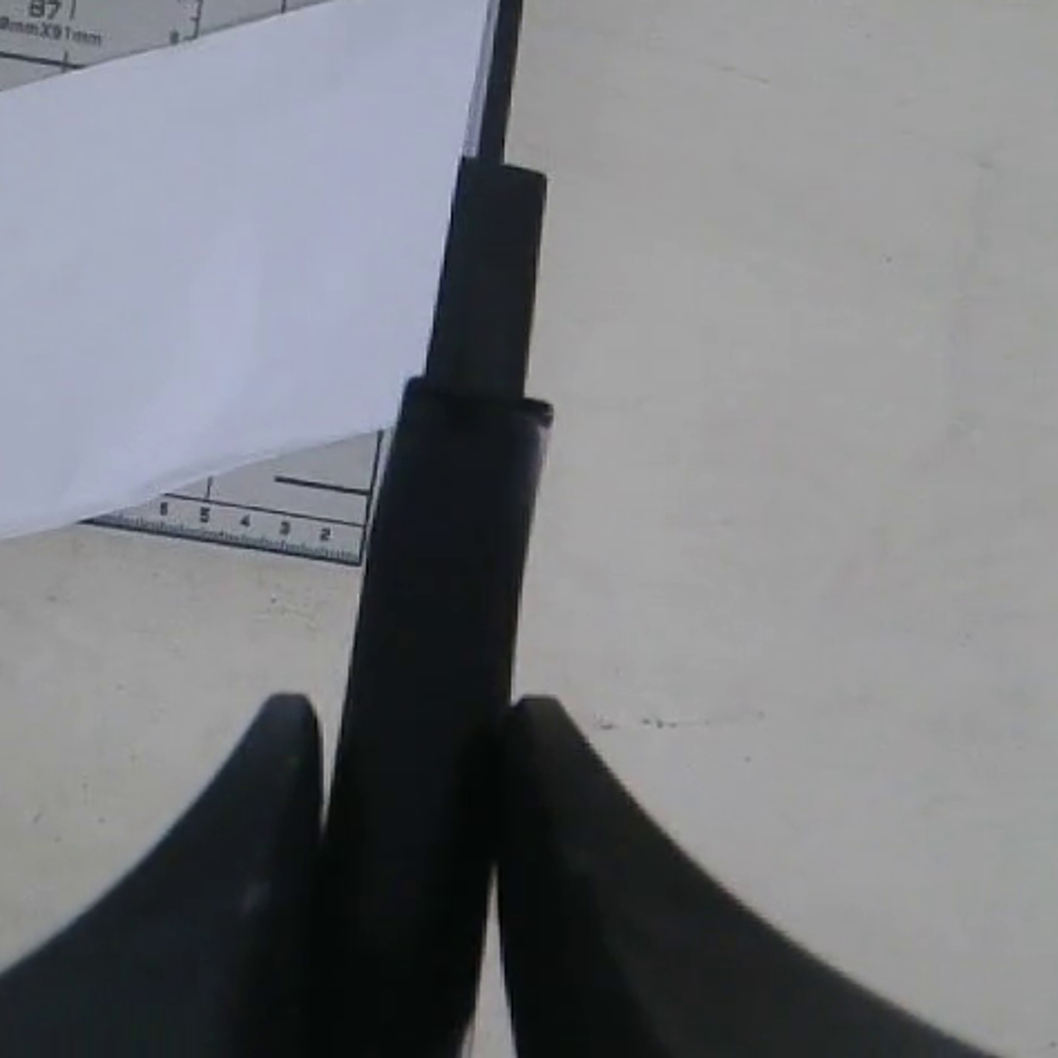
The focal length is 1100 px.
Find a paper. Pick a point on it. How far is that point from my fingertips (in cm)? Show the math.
Where the fingertips would meet: pixel (406, 766), depth ≈ 12.0 cm
Paper: pixel (143, 275), depth ≈ 27.4 cm
Forward = object depth - fingertip depth = 27.4 - 12.0 = 15.4 cm
Right of the fingertips ≈ -6.6 cm
Down from the fingertips ≈ -8.1 cm
Total distance = √(forward² + right² + down²) = √(15.4² + (-6.6)² + (-8.1)²) = 18.6 cm
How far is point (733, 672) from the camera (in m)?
0.31
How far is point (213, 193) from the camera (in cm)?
27.5
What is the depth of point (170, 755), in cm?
31.3
